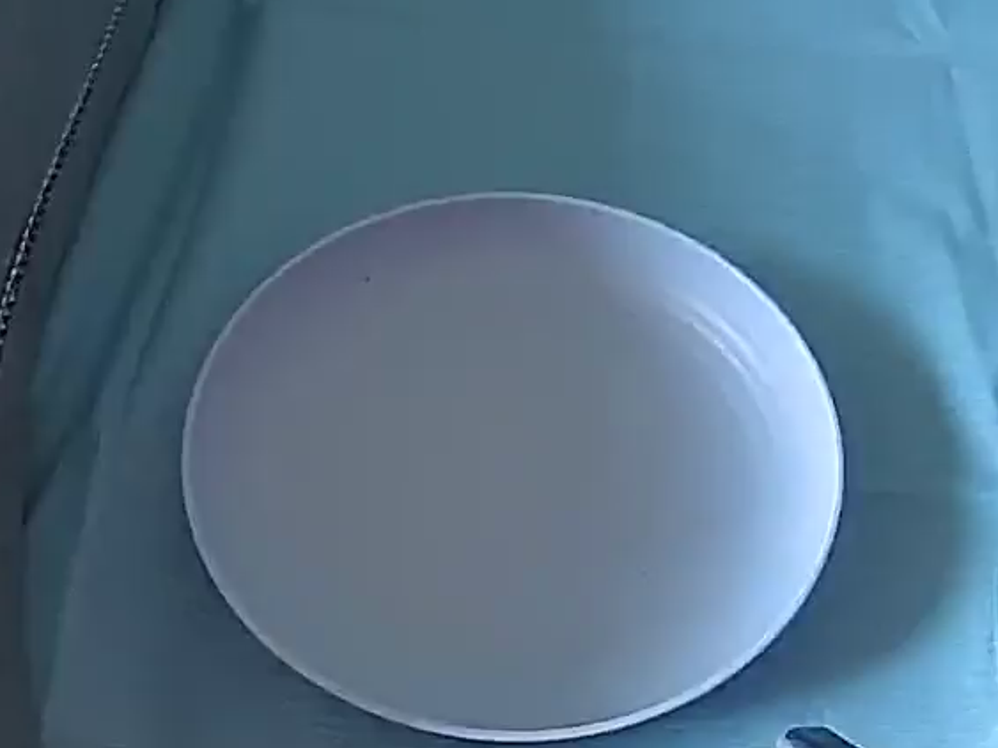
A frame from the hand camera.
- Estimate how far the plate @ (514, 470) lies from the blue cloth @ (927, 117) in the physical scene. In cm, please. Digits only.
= 24.3
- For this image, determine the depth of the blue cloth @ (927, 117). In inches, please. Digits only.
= 19.0
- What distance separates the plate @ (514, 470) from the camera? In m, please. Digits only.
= 0.395
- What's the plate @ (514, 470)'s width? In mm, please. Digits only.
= 194
